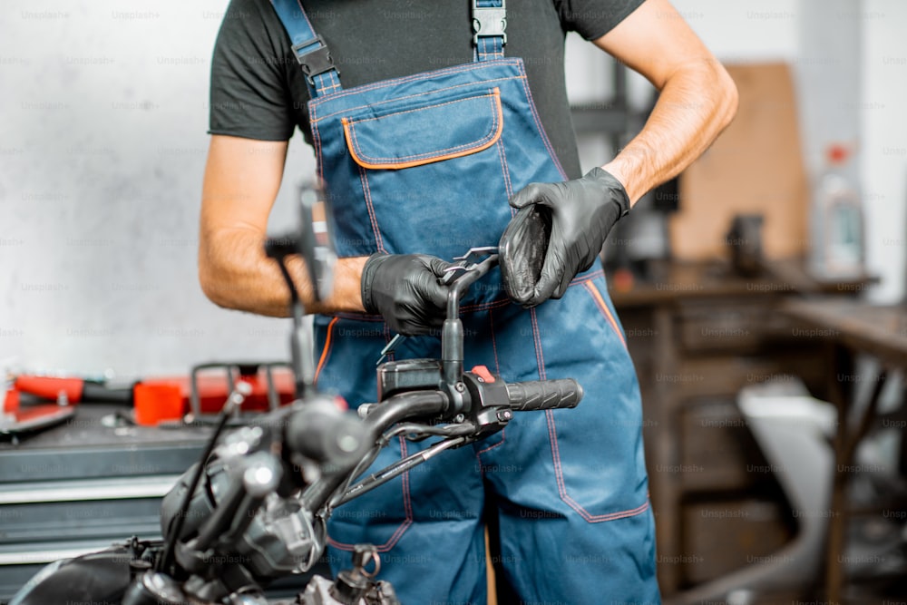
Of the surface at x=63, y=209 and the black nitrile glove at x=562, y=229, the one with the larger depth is the surface at x=63, y=209.
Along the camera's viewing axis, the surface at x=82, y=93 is 2.14 metres out.
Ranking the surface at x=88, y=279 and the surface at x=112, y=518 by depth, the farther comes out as the surface at x=88, y=279.
